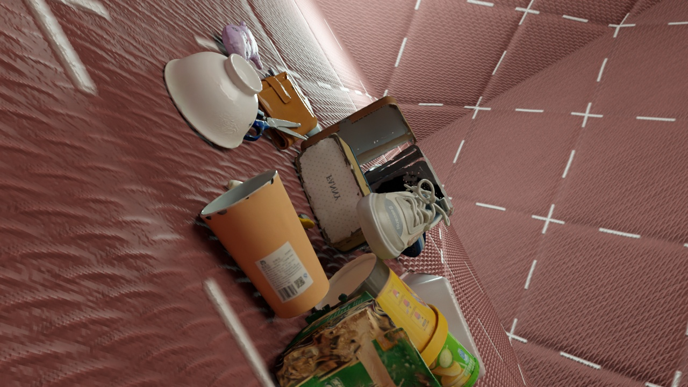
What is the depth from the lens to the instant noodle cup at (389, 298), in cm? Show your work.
Edge pixels: (330, 277), (446, 337)
Actual size across the view ≈ 14.9 cm
Size in the image = √((446 - 330)² + (337 - 277)²) = 131 px
Focal length ≈ 490 px
Distance = focal length × actual size / size in the image = 490 × 14.9 / 131 = 55.7 cm
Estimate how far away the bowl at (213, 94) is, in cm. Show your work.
Edge pixels: (165, 85), (262, 85)
Actual size across the view ≈ 10.8 cm
Size in the image = 262 - 165 = 97 px
Distance = focal length × actual size / size in the image = 490 × 10.8 / 97 = 54.6 cm
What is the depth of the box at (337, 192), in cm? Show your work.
Edge pixels: (316, 141), (361, 247)
Actual size across the view ≈ 17.3 cm
Size in the image = √((361 - 316)² + (247 - 141)²) = 115 px
Distance = focal length × actual size / size in the image = 490 × 17.3 / 115 = 73.7 cm
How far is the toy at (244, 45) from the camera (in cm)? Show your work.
Edge pixels: (240, 21), (259, 69)
Actual size across the view ≈ 8.1 cm
Size in the image = √((259 - 240)² + (69 - 21)²) = 52 px
Distance = focal length × actual size / size in the image = 490 × 8.1 / 52 = 76.3 cm
